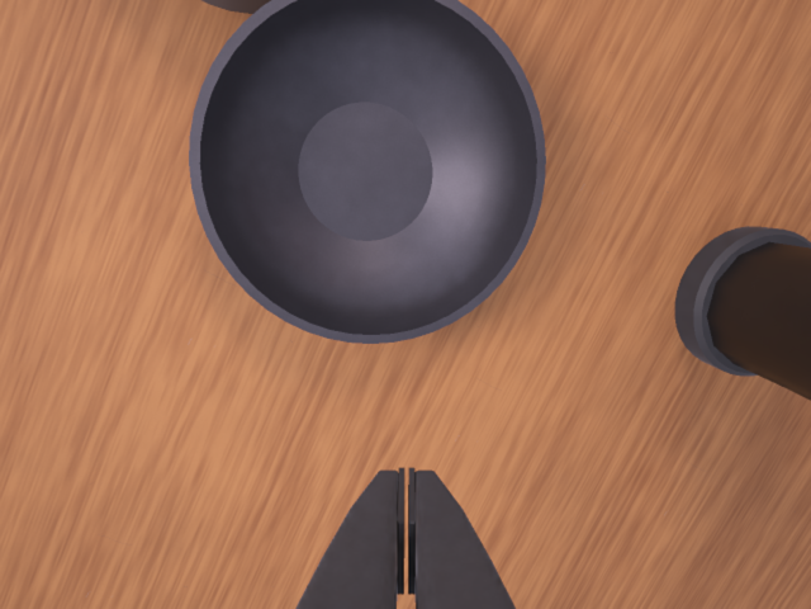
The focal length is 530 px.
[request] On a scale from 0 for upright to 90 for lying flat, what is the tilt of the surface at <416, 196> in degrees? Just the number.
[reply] 90
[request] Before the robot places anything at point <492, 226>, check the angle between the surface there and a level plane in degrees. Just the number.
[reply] 54
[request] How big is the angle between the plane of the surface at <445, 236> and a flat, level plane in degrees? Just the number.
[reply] 34
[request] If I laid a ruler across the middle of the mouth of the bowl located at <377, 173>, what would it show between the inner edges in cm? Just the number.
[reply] 14.6
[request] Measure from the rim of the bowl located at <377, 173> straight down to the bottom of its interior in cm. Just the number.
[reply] 4.6
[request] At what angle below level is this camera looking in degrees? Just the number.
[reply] 73
